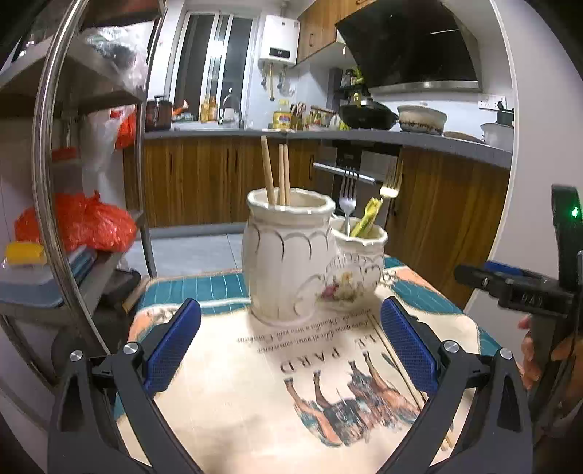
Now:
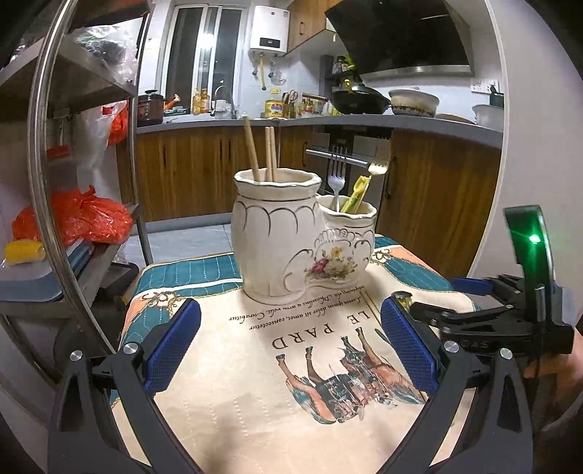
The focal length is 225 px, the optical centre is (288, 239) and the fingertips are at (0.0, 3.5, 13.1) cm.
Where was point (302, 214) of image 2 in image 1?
[316, 241]
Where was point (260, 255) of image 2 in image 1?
[271, 279]
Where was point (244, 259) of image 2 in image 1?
[254, 280]
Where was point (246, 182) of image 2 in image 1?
[260, 205]
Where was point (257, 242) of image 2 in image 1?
[269, 265]
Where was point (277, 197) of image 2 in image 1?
[291, 222]
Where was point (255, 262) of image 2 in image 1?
[266, 285]
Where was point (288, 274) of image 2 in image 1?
[299, 299]
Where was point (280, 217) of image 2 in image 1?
[294, 242]
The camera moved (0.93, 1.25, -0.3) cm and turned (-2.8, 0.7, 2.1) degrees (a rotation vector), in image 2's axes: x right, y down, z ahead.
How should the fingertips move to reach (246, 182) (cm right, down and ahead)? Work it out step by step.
Match in image 1: (260, 205)
Lens distortion: too large to triangulate
Depth by eye ~ 18.7 cm
Right of the camera ~ -3.6 cm
Down from the camera ~ -4.9 cm
Offset = (right, down, depth) - fingertips = (-3.6, -4.9, 18.7) - (0.0, 3.5, 13.1) = (-3.6, -8.4, 5.6) cm
Would closing now pinch that exact spot? no
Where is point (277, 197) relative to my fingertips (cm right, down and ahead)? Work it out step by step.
Match in image 1: (291, 222)
Lens distortion: small
With the camera's turn undone = (291, 222) rotated by (2.8, -0.7, -2.1) degrees = (287, 211)
Shift in y = 211 - 197 = 14 px
Pixels from centre = 211 - 239 = -28 px
Depth = (focal length * move down - pixels from centre * move ahead) / shift = (225 * 1.25 - (-28) * (-0.3)) / 14 = (281.25 - 8.4) / 14 = 272.85 / 14 = 19.5 cm
Right of the camera = (x - centre x) * depth / focal length = (277 - 288) * 19.5 / 225 = -1.0 cm
Down from the camera = (y - centre y) * depth / focal length = (197 - 239) * 19.5 / 225 = -3.6 cm
Offset = (right, down, depth) - fingertips = (-1.0, -3.6, 19.5) - (0.0, 3.5, 13.1) = (-1.0, -7.1, 6.4) cm
Would closing now pinch that exact spot? no
